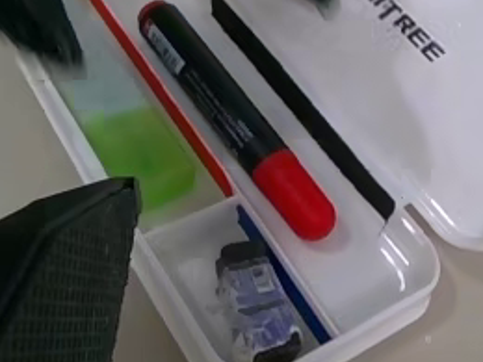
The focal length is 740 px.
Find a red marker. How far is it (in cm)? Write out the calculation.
Pixel: (257, 147)
Edges: (217, 135), (255, 105)
Size in pixels = sqrt((255 - 217)**2 + (135 - 105)**2) = 48 px
Actual size ~ 1.8 cm
Depth = focal length * actual size / size in pixels = 740 * 1.8 / 48 = 27.8 cm
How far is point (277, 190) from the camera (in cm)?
25.3
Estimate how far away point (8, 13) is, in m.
0.181
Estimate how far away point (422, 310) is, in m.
0.249
